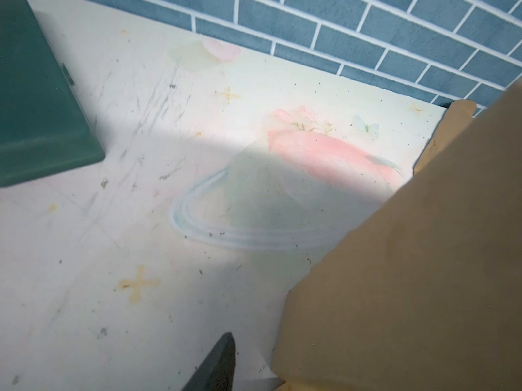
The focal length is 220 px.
1. the green flat case near (x=29, y=94) less than 0.19 m from the end effector fingertips
no
